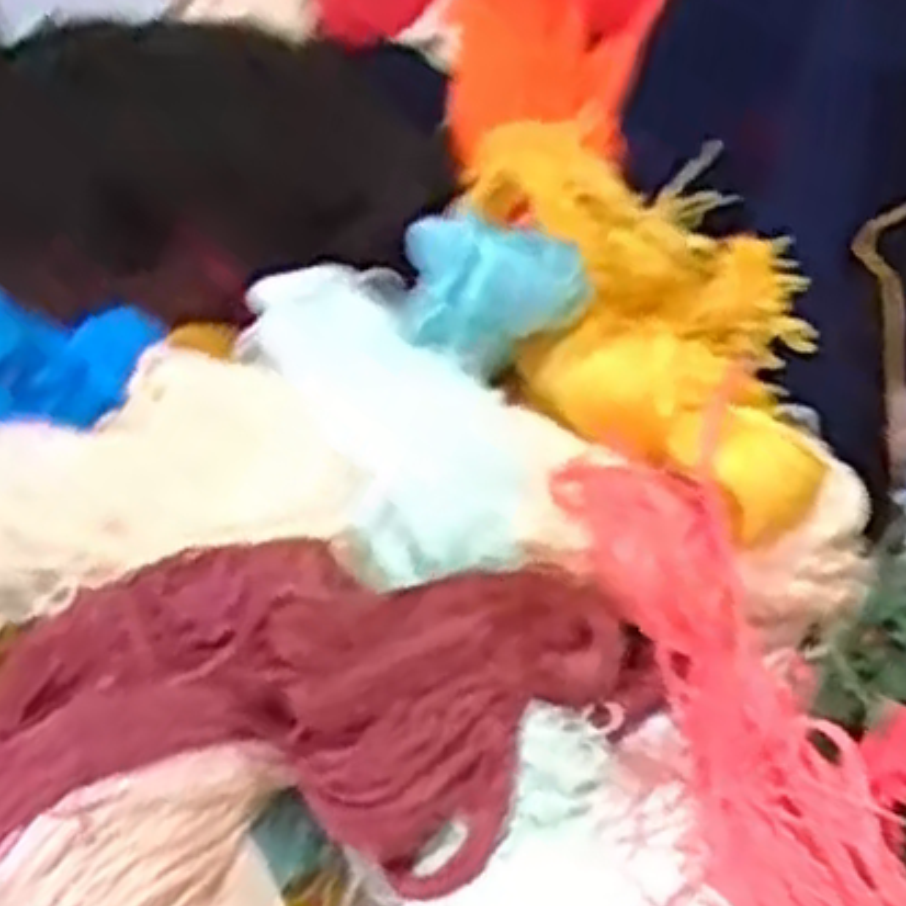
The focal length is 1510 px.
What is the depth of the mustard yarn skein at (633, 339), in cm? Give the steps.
Endpoints: (488, 134), (788, 531)
Physical size ≈ 25.0 cm
Size in pixels = √((788 - 488)² + (531 - 134)²) = 498 px
Depth = focal length · physical size / size in pixels = 1510 · 25.0 / 498 = 75.8 cm
